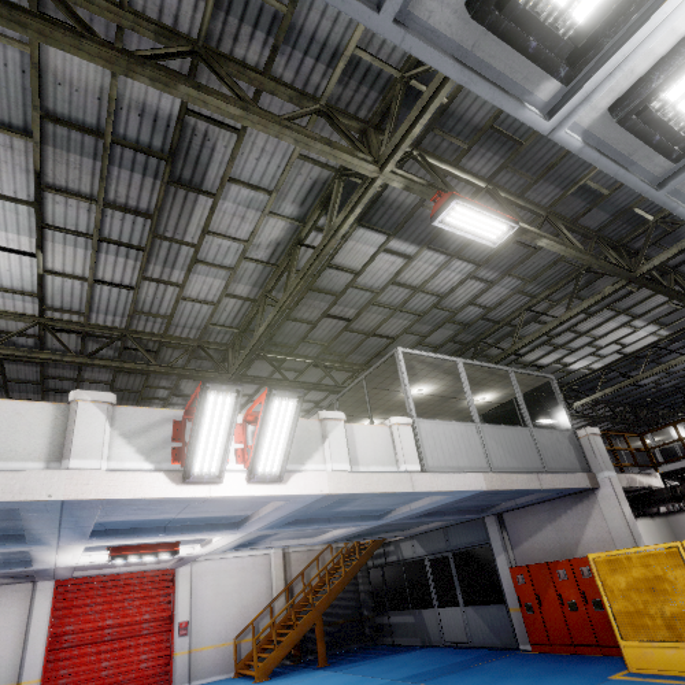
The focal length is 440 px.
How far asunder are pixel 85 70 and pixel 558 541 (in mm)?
15063

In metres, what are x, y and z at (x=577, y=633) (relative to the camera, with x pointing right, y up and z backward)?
(6.08, -7.55, -10.99)

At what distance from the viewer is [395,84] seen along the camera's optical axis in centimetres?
698

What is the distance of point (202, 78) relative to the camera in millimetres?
6652

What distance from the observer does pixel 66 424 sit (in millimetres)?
6158

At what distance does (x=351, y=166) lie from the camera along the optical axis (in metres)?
6.91

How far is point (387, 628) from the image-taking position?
699 inches

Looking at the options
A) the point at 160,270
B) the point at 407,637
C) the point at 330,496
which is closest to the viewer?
the point at 330,496

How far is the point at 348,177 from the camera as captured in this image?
26.6ft

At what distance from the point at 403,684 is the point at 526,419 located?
7.34 metres

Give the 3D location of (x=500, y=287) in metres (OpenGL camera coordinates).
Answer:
(4.43, 1.51, -12.45)

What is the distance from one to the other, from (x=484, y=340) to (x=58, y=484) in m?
12.9

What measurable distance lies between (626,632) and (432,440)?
561cm

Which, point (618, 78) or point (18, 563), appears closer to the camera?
point (618, 78)

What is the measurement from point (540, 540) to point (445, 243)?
30.6 feet

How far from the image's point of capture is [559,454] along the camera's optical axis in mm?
11603

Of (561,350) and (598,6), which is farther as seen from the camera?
(561,350)

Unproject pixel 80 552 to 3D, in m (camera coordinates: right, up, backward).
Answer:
(-5.98, -4.82, -9.66)

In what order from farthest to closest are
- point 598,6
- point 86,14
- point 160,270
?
point 160,270, point 86,14, point 598,6

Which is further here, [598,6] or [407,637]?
[407,637]

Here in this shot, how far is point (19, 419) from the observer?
19.3ft

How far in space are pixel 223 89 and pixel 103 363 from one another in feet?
23.9

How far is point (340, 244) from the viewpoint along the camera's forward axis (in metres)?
9.96
